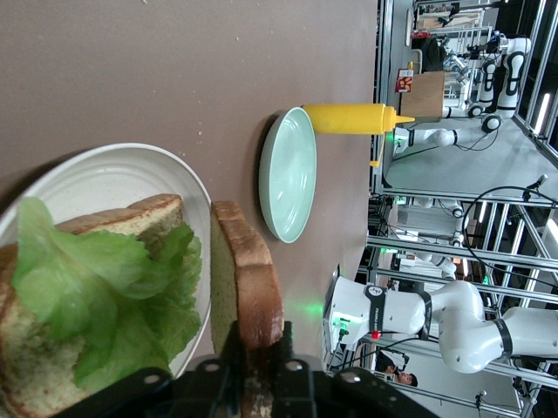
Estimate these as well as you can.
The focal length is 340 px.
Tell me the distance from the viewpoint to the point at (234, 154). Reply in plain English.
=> Along the camera's viewing axis, the point at (234, 154) is 0.389 metres out.
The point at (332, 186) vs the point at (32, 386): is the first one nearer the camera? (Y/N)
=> N
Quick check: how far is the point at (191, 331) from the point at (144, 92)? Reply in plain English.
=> Between the point at (191, 331) and the point at (144, 92), the distance is 0.183 metres.
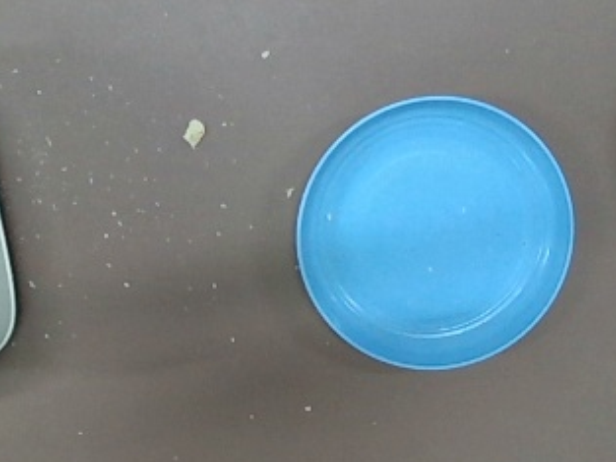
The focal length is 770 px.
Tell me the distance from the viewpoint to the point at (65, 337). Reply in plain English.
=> Along the camera's viewing axis, the point at (65, 337) is 0.575 metres out.
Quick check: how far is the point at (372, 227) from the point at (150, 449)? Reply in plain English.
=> Between the point at (372, 227) and the point at (150, 449), the distance is 0.244 metres.
